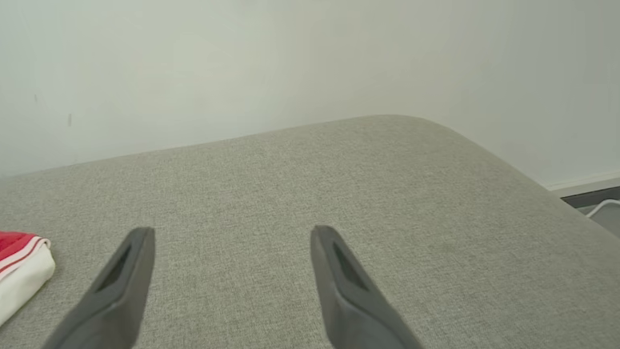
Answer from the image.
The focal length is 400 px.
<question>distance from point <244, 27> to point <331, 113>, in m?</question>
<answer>0.174 m</answer>
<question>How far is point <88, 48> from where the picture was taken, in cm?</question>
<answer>43.9 cm</answer>
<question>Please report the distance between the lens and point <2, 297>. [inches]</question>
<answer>7.2 in</answer>
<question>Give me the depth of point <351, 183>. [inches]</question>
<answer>12.3 in</answer>
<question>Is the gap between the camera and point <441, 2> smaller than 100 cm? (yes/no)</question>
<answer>yes</answer>
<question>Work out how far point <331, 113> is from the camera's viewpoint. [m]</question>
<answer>0.583 m</answer>
